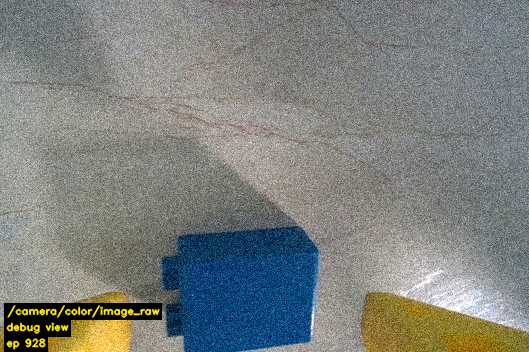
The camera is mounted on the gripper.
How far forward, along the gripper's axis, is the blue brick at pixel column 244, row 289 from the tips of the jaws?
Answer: 0.8 cm.
